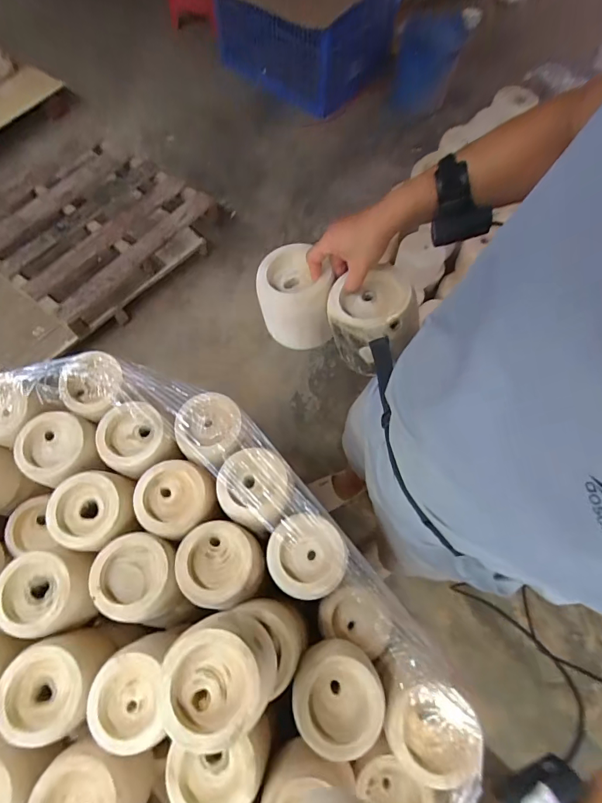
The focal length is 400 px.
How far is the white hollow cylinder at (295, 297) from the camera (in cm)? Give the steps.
Endpoints: (295, 243), (295, 350)
Physical size ≈ 17.3 cm
Size in the image = 350 - 243 = 107 px
Distance from the camera = focal length · physical size / size in the image = 400 · 17.3 / 107 = 64.7 cm
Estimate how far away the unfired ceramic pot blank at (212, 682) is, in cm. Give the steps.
Endpoints: (219, 612), (218, 752)
Physical size ≈ 18.0 cm
Size in the image = √((219 - 218)² + (752 - 612)²) = 140 px
Distance from the camera = focal length · physical size / size in the image = 400 · 18.0 / 140 = 51.4 cm
